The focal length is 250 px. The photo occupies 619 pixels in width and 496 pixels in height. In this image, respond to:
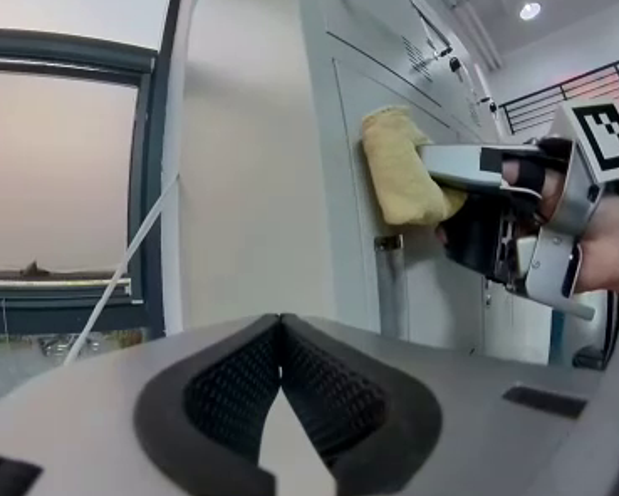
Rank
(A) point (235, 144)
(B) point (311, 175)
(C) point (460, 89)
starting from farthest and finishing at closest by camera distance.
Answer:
(C) point (460, 89)
(A) point (235, 144)
(B) point (311, 175)

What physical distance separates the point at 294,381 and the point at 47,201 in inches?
38.92

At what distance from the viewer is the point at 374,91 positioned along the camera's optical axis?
208 mm

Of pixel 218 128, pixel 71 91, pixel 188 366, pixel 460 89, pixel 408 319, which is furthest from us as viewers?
pixel 71 91

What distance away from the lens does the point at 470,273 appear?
1.091ft

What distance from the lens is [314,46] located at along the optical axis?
15.9 centimetres

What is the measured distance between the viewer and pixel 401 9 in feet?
1.046

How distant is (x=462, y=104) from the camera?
0.433 m

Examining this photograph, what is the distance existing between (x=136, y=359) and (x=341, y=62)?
23.8 centimetres

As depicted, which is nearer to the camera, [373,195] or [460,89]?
[373,195]

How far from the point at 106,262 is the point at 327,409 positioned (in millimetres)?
958

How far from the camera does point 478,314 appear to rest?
35.4 centimetres

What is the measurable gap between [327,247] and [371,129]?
0.286 ft

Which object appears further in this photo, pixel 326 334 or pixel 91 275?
pixel 91 275

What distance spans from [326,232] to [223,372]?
0.100 meters

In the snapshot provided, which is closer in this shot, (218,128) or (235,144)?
(235,144)

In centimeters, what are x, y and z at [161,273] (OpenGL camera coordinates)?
(-42.0, -8.9, -66.5)

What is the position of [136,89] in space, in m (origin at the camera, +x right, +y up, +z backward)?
(-0.631, 0.563, -0.674)

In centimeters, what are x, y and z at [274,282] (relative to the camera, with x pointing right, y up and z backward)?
(-2.7, -2.8, -20.2)

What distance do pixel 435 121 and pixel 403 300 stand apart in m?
0.248

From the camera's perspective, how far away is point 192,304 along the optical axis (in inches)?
15.80

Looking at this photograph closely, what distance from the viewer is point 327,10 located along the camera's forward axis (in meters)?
0.177

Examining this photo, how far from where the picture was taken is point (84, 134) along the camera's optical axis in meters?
0.613
